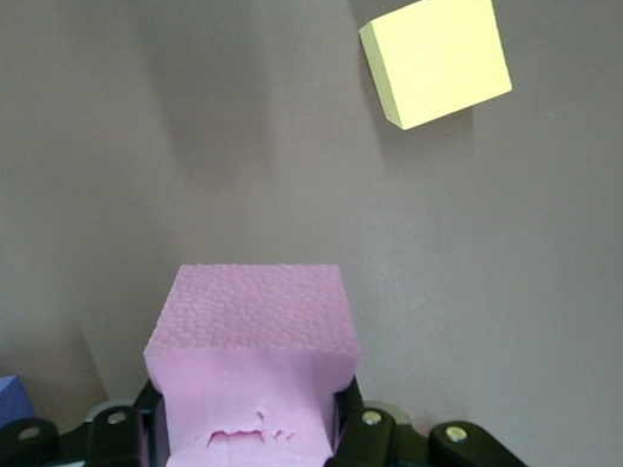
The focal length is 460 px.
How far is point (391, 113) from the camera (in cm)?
28.2
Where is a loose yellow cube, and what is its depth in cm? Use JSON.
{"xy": [438, 55], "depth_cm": 24.1}
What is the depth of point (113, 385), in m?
0.388
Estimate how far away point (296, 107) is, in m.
0.314
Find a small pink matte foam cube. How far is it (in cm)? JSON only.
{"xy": [255, 341], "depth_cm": 14.1}
